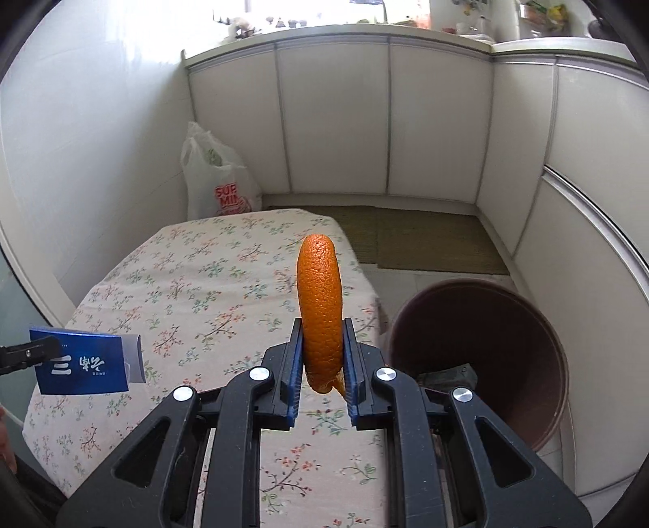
What's the z-distance of the brown bin @ (487, 345) from the camera?
Options: 62.5 cm | 33.9 cm
33.9 cm
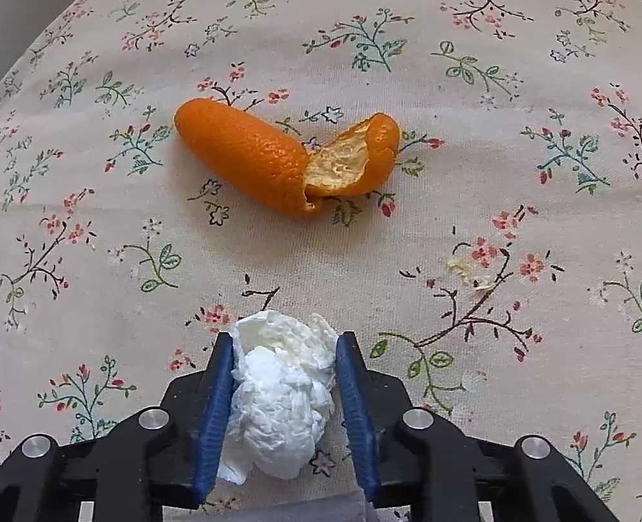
What's the z-distance of the spot at (92, 181) from the camera?
Options: 17.7 cm | 25.3 cm
17.7 cm
